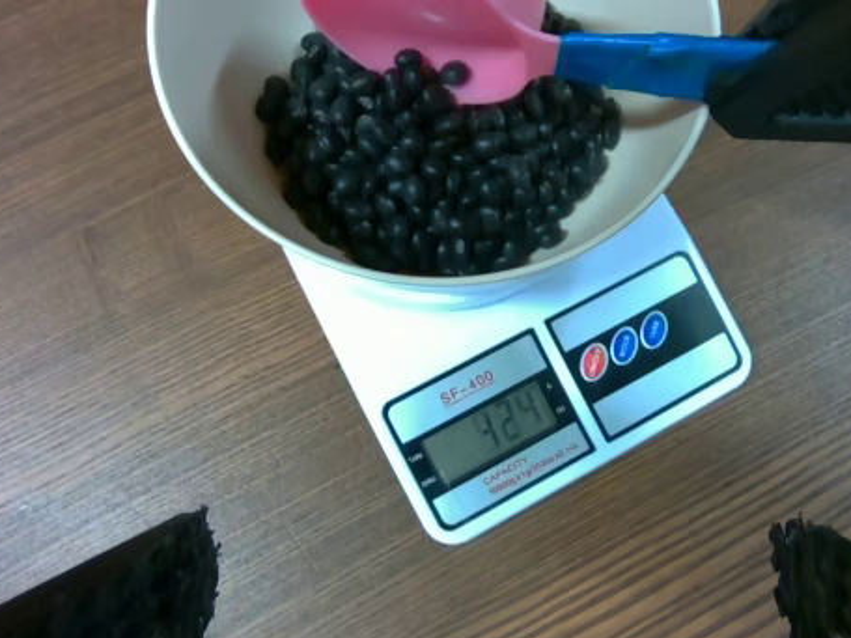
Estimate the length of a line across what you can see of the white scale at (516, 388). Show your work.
True size ~ 15.1 cm
Edges: (363, 406), (688, 239)
Size in pixels = sqrt((688 - 363)**2 + (406 - 239)**2) = 365 px
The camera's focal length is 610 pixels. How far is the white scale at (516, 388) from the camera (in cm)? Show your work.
Depth = focal length * true size / size in pixels = 610 * 15.1 / 365 = 25.2 cm
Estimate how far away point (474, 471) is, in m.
0.239
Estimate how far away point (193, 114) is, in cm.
18.0
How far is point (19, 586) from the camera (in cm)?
23.5
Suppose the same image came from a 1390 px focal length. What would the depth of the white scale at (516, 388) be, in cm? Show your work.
Depth = focal length * true size / size in pixels = 1390 * 15.1 / 365 = 57.5 cm
